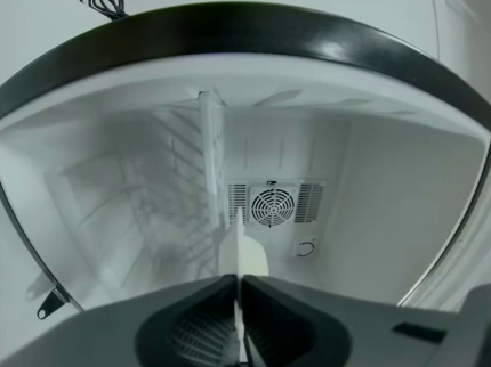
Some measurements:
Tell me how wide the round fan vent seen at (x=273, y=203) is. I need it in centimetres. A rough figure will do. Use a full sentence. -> A grasp on the round fan vent seen at (x=273, y=203) requires a jaw opening of about 8 cm.
